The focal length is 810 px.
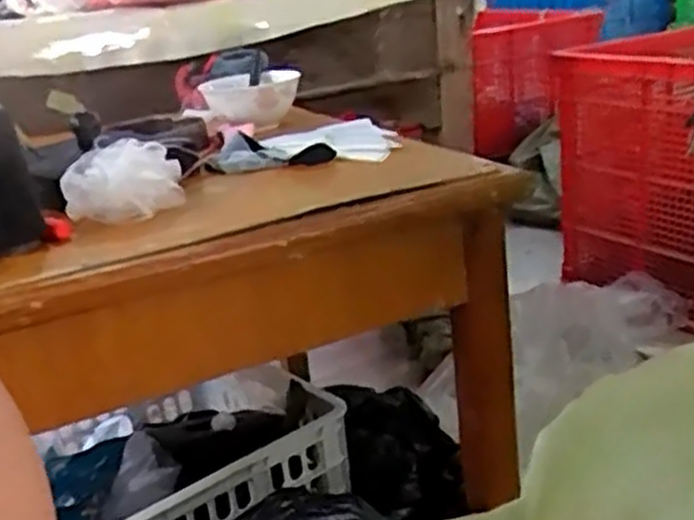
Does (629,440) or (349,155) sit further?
(629,440)

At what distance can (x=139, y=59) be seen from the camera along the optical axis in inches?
49.01

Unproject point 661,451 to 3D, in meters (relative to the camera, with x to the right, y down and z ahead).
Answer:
(0.469, 0.285, 1.199)

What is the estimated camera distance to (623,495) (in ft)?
3.861

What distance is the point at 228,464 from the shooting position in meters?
0.886

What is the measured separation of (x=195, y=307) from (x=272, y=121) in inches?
17.48

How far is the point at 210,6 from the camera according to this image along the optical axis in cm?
129.8

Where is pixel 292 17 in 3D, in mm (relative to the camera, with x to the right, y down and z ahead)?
(-84, -378, 1275)

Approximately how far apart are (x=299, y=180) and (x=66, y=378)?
289 mm

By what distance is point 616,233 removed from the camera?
1.719m

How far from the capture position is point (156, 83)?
1.171 m

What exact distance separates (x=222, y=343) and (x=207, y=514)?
34.3 cm

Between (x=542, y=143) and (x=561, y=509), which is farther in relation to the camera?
(x=542, y=143)

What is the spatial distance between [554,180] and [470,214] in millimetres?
1477

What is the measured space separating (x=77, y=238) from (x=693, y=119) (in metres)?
1.307

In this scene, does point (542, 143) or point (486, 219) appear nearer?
point (486, 219)

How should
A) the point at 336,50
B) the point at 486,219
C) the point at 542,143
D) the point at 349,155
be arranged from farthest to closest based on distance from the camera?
the point at 542,143 > the point at 336,50 > the point at 349,155 > the point at 486,219

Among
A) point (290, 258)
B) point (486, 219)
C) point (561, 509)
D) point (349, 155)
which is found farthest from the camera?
point (561, 509)

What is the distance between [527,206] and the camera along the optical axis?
88.09 inches

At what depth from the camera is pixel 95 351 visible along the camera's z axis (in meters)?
0.591

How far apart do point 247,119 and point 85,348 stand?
446 millimetres

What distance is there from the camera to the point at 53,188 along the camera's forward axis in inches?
26.80

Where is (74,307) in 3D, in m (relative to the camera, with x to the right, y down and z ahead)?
(-0.187, 0.033, 0.561)
